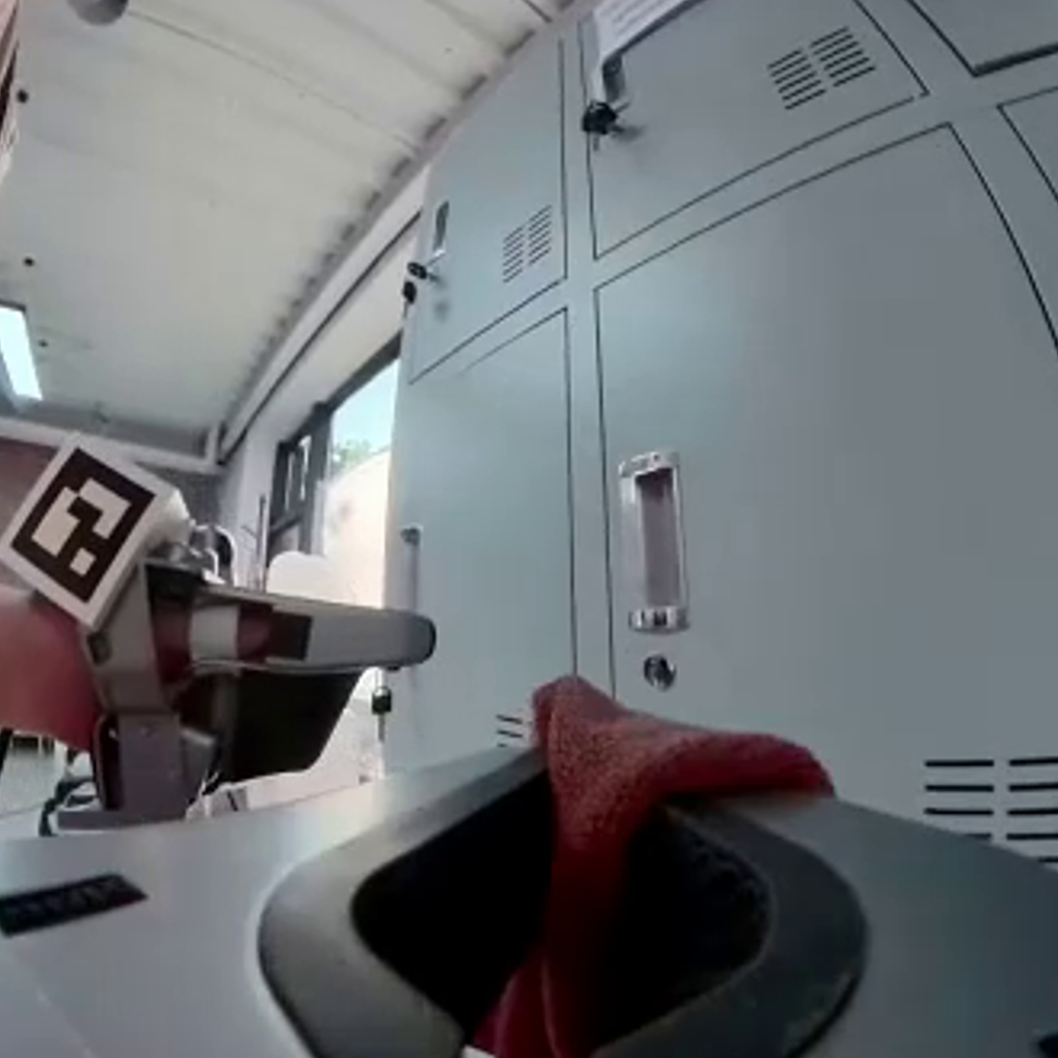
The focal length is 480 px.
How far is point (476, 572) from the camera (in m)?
0.402
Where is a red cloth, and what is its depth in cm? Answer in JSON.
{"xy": [617, 761], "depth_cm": 8.5}
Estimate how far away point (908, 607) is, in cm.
19.1
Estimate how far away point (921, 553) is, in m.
0.190
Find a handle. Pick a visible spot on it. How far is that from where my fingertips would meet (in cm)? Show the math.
Where the fingertips would meet: pixel (550, 735), depth ≈ 10.7 cm
Handle: pixel (652, 501), depth ≈ 29.3 cm
Ahead = object depth − fingertip depth = 29.3 − 10.7 = 18.6 cm
Right of the fingertips ≈ 5.1 cm
Down from the fingertips ≈ -5.7 cm
Straight-line distance = √(ahead² + right² + down²) = √(18.6² + 5.1² + (-5.7)²) = 20.1 cm
